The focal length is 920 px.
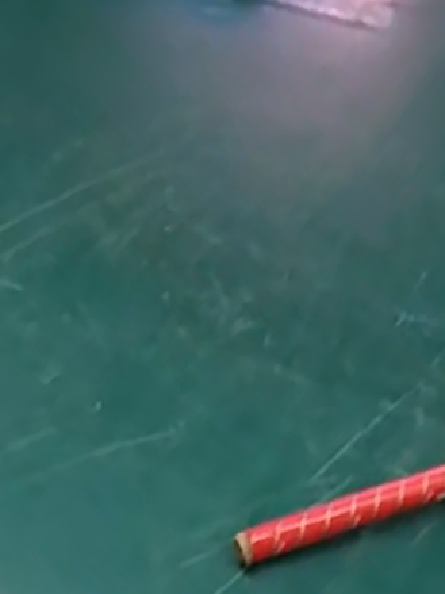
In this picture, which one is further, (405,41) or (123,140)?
(405,41)

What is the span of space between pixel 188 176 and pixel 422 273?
0.456 feet

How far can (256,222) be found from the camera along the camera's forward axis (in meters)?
0.47

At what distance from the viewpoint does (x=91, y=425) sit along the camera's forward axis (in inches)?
14.40

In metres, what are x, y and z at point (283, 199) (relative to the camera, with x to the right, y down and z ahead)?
(0.033, -0.052, 0.489)

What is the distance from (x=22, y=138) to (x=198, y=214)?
0.13m

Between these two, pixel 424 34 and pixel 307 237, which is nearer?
pixel 307 237

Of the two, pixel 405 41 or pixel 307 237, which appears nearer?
pixel 307 237

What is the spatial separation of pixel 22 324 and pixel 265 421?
12.1cm

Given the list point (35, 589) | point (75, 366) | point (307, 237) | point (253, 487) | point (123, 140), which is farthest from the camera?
point (123, 140)

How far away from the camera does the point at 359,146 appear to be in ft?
1.74

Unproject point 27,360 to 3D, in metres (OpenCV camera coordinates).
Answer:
(-0.083, 0.027, 0.392)

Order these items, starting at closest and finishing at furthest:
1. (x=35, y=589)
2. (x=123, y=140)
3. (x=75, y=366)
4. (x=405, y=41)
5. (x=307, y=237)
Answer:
(x=35, y=589) < (x=75, y=366) < (x=307, y=237) < (x=123, y=140) < (x=405, y=41)

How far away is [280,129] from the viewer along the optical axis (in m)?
0.54

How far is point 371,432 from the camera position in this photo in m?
0.36

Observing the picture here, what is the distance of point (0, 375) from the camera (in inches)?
15.11

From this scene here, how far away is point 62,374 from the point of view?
1.269 feet

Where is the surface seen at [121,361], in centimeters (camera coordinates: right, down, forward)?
(-4.4, 2.8, 39.3)

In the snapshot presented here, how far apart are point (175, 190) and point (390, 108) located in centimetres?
15.8

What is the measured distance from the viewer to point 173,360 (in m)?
0.39

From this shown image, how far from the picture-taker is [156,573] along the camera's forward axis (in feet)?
1.04

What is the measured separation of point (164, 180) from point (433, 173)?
0.489ft

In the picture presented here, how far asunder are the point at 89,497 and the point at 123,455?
0.02 m
